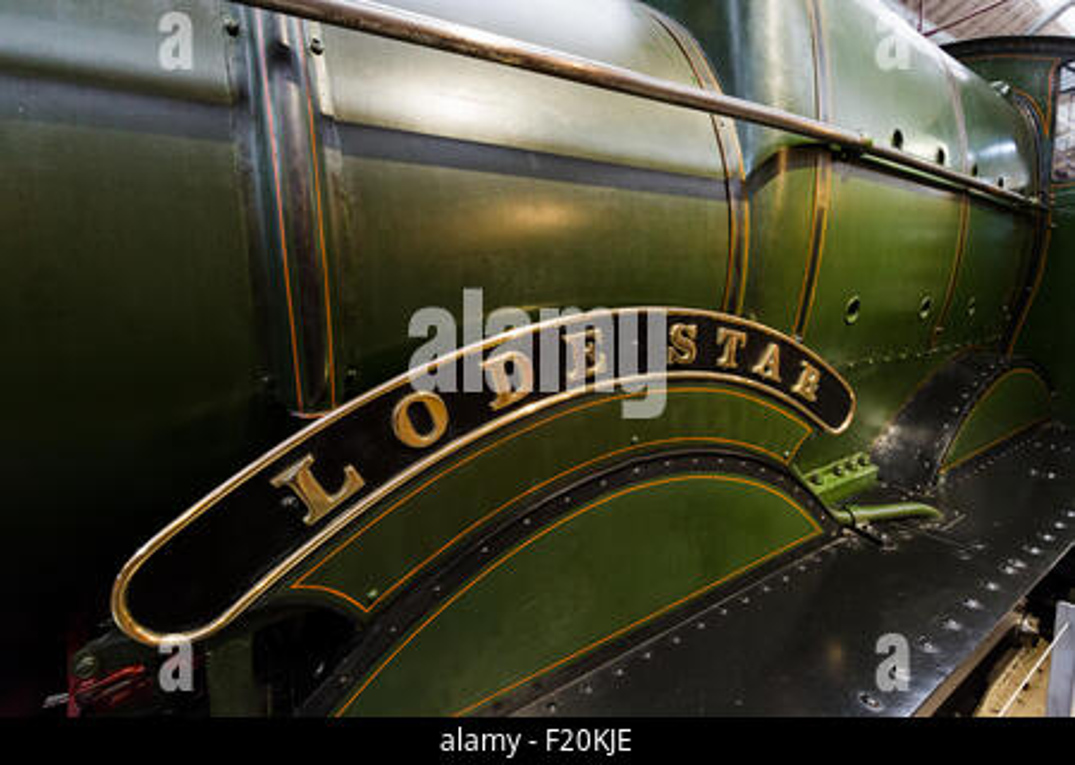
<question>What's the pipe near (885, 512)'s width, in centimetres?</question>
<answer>4.9 cm.</answer>
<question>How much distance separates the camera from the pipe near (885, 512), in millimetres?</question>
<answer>2364 mm.</answer>
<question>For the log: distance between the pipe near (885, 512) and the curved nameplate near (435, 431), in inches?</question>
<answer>72.1 in.</answer>
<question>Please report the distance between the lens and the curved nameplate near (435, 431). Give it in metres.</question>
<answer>1.263 m.</answer>
